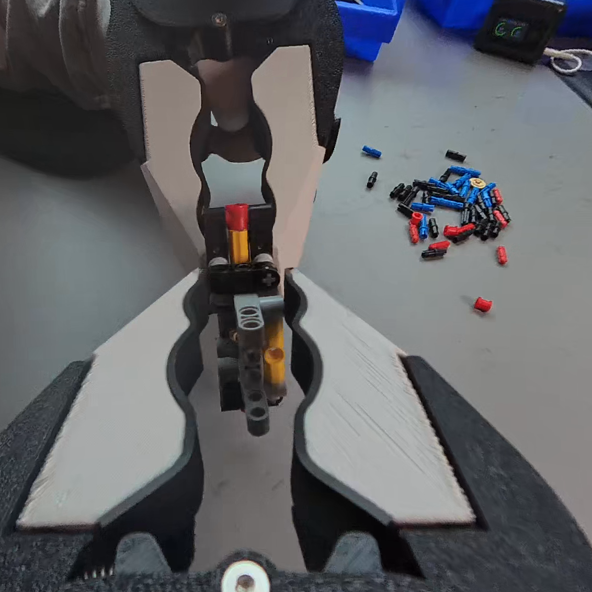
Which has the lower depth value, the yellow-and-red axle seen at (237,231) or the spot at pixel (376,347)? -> the spot at pixel (376,347)
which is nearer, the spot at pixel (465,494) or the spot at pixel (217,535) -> the spot at pixel (465,494)
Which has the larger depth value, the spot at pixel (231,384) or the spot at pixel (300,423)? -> the spot at pixel (231,384)
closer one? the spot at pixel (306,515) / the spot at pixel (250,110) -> the spot at pixel (306,515)
